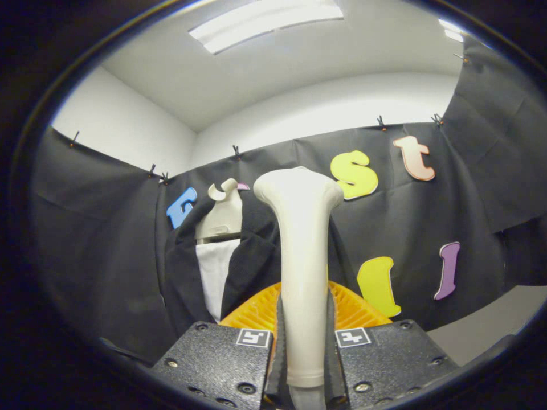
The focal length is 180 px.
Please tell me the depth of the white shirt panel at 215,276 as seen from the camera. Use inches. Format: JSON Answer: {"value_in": 12}
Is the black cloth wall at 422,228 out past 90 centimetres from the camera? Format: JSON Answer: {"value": false}
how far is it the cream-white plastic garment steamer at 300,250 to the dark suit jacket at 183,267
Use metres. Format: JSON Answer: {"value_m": 0.30}
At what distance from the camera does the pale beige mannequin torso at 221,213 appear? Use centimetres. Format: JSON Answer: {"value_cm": 38}
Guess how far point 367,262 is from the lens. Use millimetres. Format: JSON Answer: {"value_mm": 563}
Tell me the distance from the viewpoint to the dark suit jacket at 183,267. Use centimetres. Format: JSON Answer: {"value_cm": 32}
